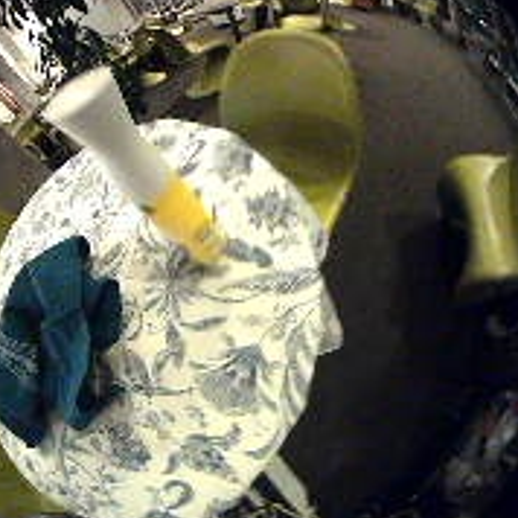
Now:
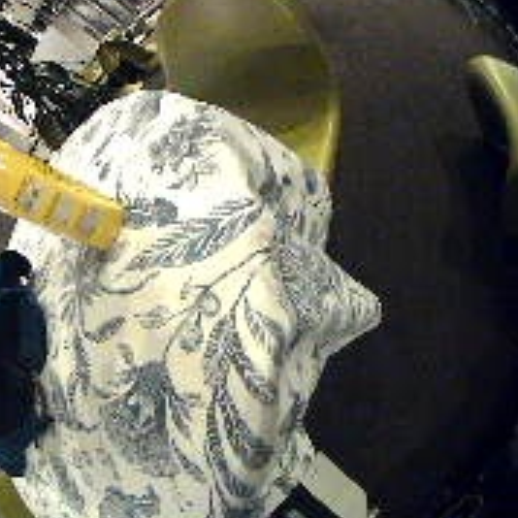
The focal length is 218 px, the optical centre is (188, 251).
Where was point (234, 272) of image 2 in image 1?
[305, 304]
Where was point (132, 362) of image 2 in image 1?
[233, 345]
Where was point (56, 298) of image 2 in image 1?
[135, 289]
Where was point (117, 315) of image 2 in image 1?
[221, 315]
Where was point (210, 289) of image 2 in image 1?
[294, 309]
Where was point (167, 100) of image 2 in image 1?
[259, 164]
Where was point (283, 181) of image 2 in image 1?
hidden
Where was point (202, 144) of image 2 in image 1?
[290, 222]
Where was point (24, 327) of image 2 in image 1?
[103, 309]
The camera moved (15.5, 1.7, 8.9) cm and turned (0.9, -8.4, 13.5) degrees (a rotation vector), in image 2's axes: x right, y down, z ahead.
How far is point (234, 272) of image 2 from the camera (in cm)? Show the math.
Match in image 1: (305, 304)
Lens distortion: too large to triangulate
Depth by eye ≈ 12.2 cm
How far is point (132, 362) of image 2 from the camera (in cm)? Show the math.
Match in image 1: (233, 345)
Lens distortion: too large to triangulate
Depth by eye ≈ 14.5 cm
